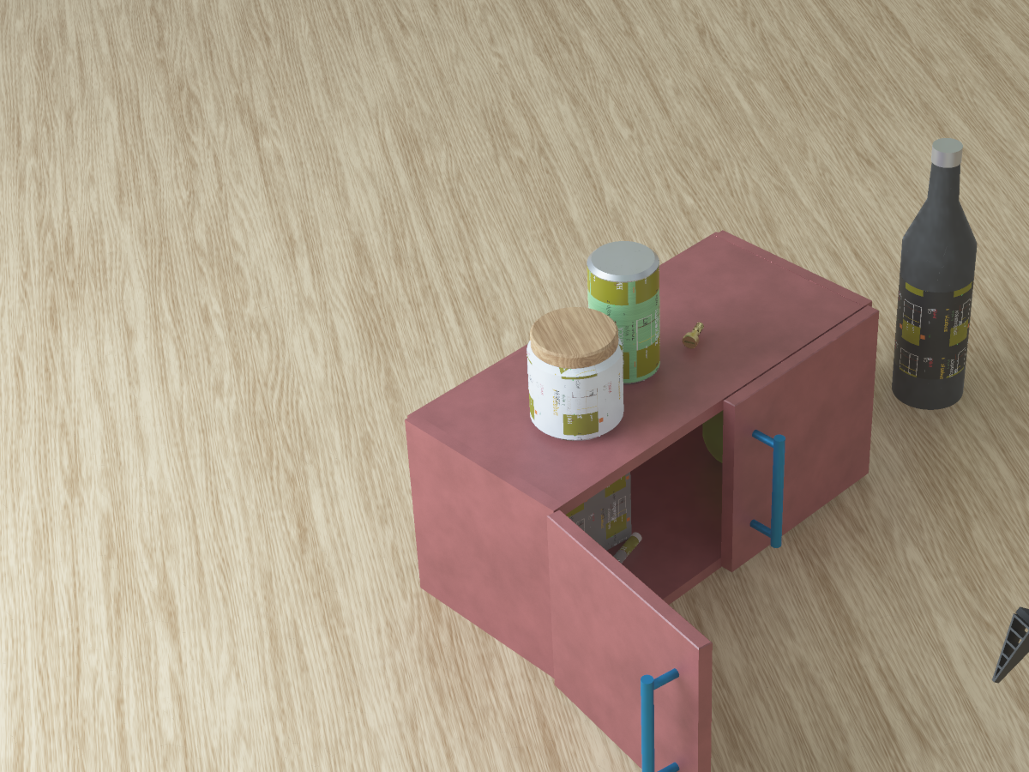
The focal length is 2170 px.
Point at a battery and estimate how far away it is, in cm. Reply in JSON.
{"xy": [628, 547], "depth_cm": 212.1}
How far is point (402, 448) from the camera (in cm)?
230.2
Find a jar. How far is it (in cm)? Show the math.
Pixel: (575, 374)
Opposite edges: (573, 307), (577, 440)
Apparent size = sqrt((577 - 573)**2 + (440 - 307)**2) = 133 px
True size ~ 12.0 cm
Depth = focal length * true size / apparent size = 2170 * 12.0 / 133 = 195.8 cm
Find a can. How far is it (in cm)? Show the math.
Pixel: (628, 302)
Opposite edges: (622, 241), (624, 384)
Apparent size = sqrt((624 - 622)**2 + (384 - 241)**2) = 143 px
True size ~ 13.4 cm
Depth = focal length * true size / apparent size = 2170 * 13.4 / 143 = 203.3 cm
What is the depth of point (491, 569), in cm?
200.5
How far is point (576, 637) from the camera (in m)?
1.921
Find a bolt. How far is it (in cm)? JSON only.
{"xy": [693, 336], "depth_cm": 206.2}
